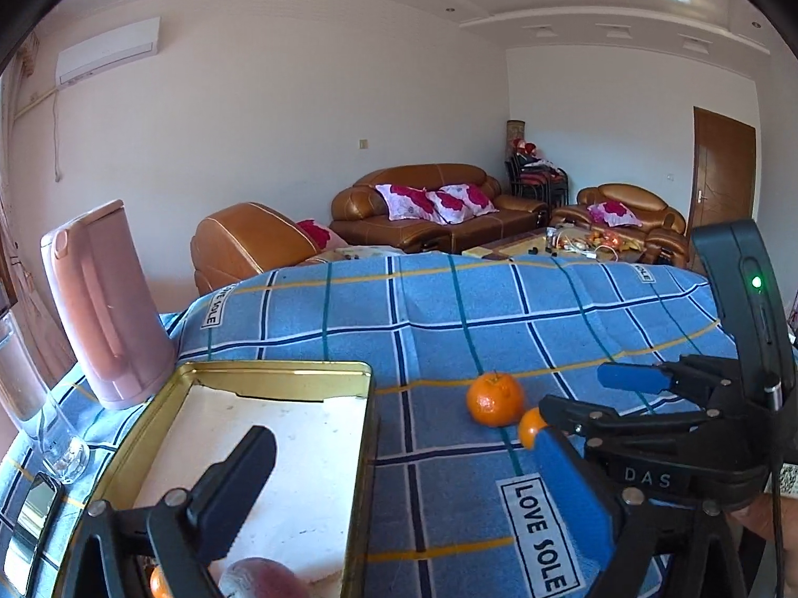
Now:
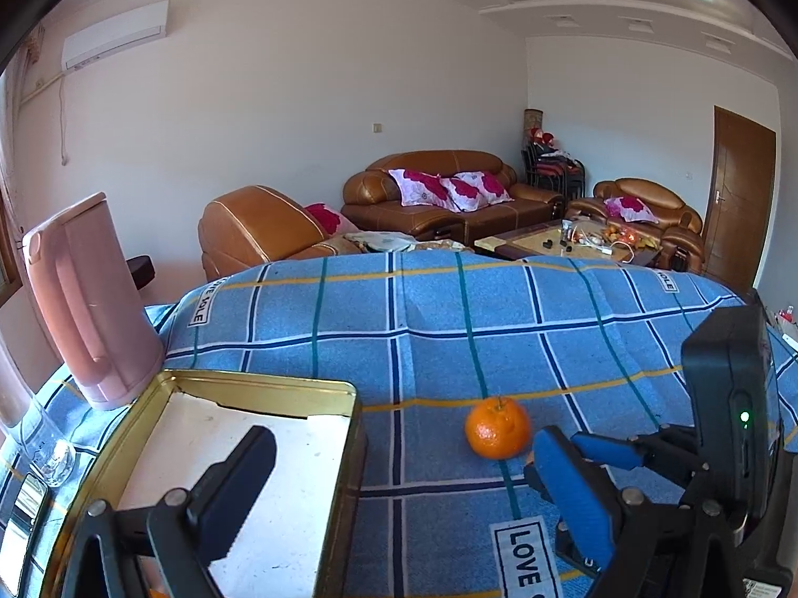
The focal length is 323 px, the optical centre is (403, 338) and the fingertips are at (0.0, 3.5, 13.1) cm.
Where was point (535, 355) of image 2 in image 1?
[524, 340]
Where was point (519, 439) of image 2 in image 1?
[515, 406]
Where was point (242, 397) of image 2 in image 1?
[260, 386]
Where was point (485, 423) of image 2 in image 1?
[484, 393]
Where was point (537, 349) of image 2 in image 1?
[526, 336]
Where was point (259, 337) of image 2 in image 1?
[271, 335]
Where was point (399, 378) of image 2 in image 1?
[404, 364]
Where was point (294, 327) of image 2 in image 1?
[304, 324]
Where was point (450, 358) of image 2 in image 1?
[448, 345]
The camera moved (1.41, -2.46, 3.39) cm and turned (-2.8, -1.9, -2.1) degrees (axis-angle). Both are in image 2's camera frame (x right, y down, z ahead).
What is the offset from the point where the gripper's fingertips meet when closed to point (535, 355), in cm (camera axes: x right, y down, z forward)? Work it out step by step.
Same point in image 1: (524, 340)
Lens distortion: small
Without the rotation = (524, 340) rotated by (2.8, 1.9, 2.1) degrees = (537, 329)
Disparity in y = 329 − 355 = -26 px
Pixels from centre = 329 − 338 = -9 px
Depth = (focal length × move down − pixels from centre × move ahead) ÷ disparity = (323 × (-2.46) − (-9) × 3.39) ÷ (-26) = (-794.58 − (-30.51)) ÷ (-26) = -764.07 ÷ (-26) = 29.4 cm
Right of the camera ≈ 12.8 cm
Down from the camera ≈ 1.6 cm
From the fingertips = (right, down, depth) − fingertips = (12.8, 1.6, 29.4) − (0.0, 3.5, 13.1) = (12.8, -1.9, 16.3) cm
Between the fingers? no
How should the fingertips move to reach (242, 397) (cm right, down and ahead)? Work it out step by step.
Same point in image 1: (260, 386)
Lens distortion: too large to triangulate
Estimated depth ≈ 24.5 cm
Right of the camera ≈ -13.6 cm
Down from the camera ≈ 5.0 cm
From the fingertips = (right, down, depth) − fingertips = (-13.6, 5.0, 24.5) − (0.0, 3.5, 13.1) = (-13.6, 1.5, 11.4) cm
Between the fingers? no
